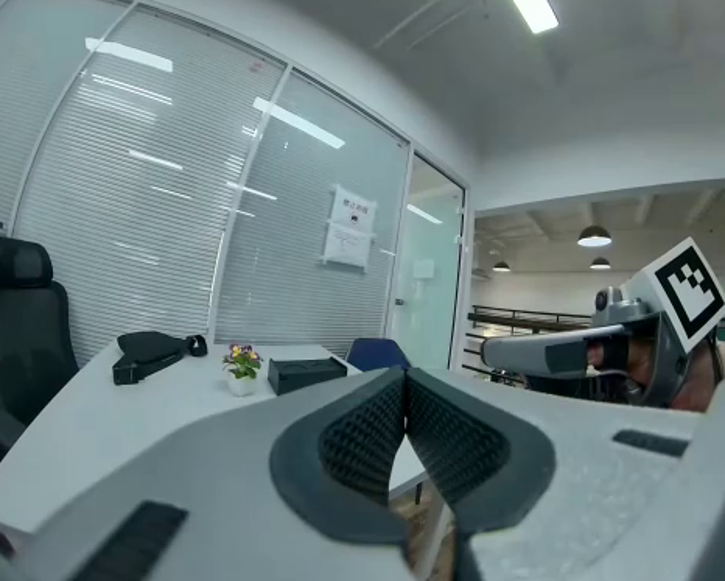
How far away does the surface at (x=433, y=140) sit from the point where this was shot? 178.9 centimeters or so.
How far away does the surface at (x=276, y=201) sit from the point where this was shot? 117.3 centimeters or so.
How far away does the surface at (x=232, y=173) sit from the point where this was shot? 102.6 centimeters or so.
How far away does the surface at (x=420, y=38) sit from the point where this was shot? 120.9 centimeters or so.
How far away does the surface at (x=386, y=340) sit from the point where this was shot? 144.5 centimeters or so.
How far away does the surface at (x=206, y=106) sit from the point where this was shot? 87.7 centimeters or so.
